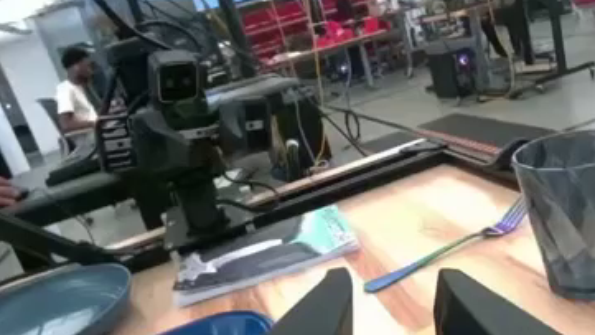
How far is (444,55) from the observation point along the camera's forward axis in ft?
15.78

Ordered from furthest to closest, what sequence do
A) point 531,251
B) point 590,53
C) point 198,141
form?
point 590,53 → point 198,141 → point 531,251

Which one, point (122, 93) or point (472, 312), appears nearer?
point (472, 312)

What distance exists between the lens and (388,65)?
5.21 meters

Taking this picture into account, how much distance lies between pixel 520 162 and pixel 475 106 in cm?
444.4

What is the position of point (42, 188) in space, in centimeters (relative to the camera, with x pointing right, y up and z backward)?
(-55.6, -5.0, -122.7)

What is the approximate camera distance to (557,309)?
39.2 centimetres

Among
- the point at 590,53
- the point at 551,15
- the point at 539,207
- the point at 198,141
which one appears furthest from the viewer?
the point at 590,53

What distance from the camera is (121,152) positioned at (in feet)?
1.84

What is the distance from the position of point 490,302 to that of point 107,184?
1.23 metres

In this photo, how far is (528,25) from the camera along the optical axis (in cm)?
457.8

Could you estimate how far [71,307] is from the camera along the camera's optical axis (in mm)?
667

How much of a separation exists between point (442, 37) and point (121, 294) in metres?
4.89

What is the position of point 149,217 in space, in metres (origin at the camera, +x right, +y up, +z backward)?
(-0.289, -0.100, -1.086)

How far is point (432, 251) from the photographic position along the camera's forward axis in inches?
21.54

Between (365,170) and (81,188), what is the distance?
67.0cm

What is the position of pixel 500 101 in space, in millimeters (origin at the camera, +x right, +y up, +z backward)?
(1783, 576, -4607)

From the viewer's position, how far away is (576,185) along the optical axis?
357 mm

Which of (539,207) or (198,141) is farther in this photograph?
(198,141)

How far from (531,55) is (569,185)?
475.7 centimetres

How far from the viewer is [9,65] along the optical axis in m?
4.90

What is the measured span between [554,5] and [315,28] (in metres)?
2.07

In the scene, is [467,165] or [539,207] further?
[467,165]
